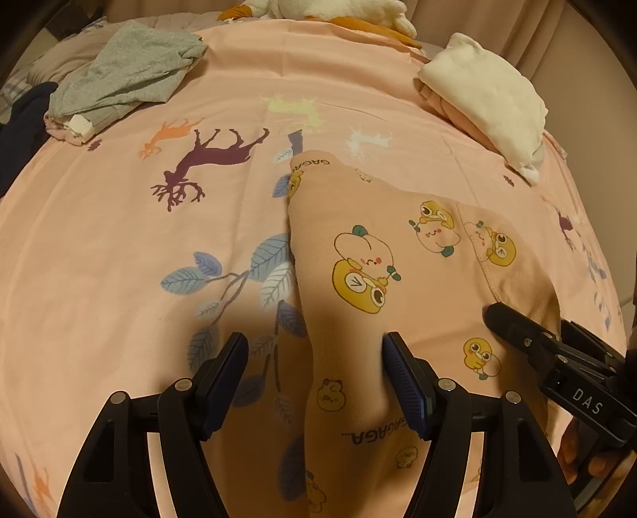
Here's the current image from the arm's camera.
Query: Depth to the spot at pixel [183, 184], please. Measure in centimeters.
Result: 17.0 cm
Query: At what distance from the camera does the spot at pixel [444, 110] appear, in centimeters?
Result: 32.4 cm
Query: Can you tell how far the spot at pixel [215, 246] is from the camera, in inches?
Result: 5.9 in
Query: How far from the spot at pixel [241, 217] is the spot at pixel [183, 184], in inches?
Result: 2.6 in
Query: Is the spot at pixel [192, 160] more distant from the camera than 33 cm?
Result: no
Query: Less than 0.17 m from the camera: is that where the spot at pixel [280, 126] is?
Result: no
